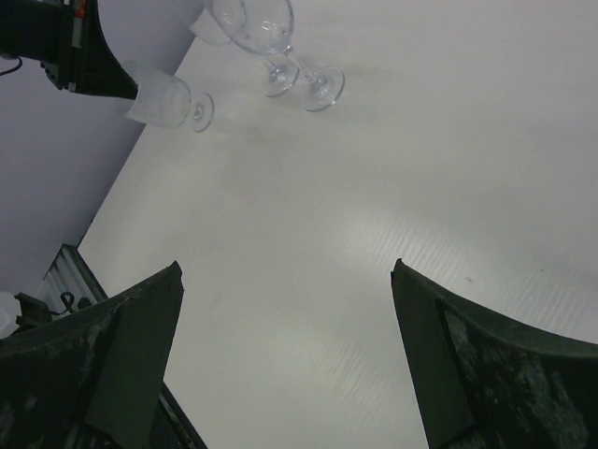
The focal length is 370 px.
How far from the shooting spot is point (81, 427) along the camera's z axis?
0.08 metres

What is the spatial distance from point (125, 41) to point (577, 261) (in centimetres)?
82.1

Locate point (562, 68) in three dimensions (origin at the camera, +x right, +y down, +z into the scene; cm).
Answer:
(24.3, -14.7, 33.8)

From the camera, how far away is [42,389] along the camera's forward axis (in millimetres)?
69

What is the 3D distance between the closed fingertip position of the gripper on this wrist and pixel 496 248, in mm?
250

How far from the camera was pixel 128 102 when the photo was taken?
456 mm

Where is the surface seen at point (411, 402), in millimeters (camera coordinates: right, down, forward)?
(98, 157, 324)

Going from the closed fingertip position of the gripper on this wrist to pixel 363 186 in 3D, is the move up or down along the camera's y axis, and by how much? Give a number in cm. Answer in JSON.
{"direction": "up", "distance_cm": 6.5}

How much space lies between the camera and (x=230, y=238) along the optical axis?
518mm

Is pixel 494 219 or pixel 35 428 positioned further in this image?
pixel 494 219

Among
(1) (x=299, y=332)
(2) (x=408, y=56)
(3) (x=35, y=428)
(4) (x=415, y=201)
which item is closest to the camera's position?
(3) (x=35, y=428)

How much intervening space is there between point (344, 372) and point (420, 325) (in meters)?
0.28

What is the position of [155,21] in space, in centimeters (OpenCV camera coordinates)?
(-30.0, -42.2, 74.5)

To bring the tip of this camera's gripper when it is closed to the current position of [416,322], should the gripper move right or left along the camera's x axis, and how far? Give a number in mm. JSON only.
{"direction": "right", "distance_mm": 43}

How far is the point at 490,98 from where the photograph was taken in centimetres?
36.8

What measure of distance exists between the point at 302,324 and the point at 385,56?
1.128 feet

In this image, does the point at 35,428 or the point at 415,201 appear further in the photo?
the point at 415,201

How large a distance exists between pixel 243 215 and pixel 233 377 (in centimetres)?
21.2

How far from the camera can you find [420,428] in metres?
0.31

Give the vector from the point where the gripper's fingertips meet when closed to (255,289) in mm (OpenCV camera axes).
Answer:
(-52, 60, 316)

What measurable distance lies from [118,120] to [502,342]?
860mm

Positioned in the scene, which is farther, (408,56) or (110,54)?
(408,56)

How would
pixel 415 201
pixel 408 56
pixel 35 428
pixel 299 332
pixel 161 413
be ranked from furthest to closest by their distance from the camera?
1. pixel 161 413
2. pixel 408 56
3. pixel 299 332
4. pixel 415 201
5. pixel 35 428

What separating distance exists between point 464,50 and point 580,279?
266 mm

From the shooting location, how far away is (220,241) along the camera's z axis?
1.727 feet

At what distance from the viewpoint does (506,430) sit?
69 mm

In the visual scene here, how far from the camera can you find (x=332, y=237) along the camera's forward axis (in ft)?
1.39
